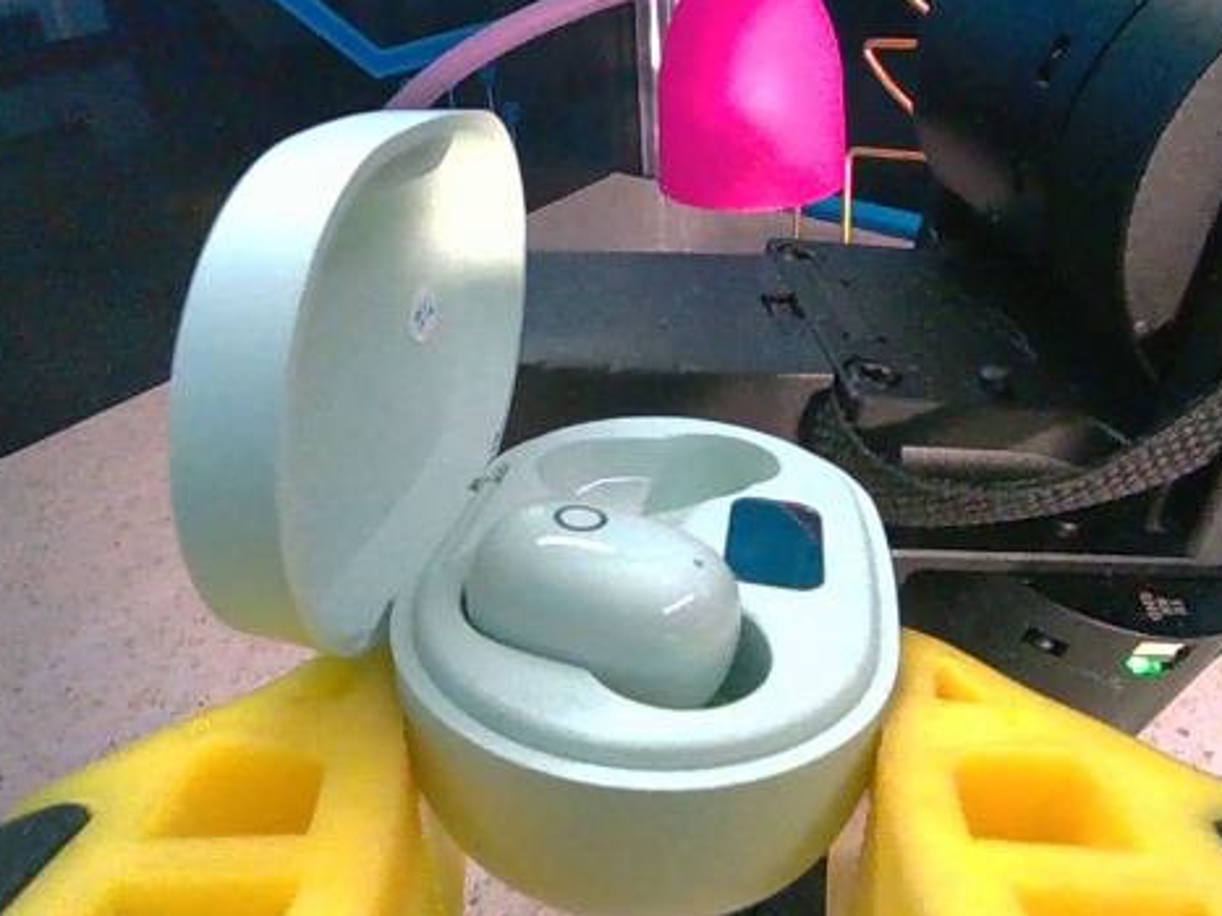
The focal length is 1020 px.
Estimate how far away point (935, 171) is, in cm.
16.7
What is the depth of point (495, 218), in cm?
10.6
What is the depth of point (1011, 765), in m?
0.070
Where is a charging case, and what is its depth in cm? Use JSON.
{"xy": [349, 338], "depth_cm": 8.5}
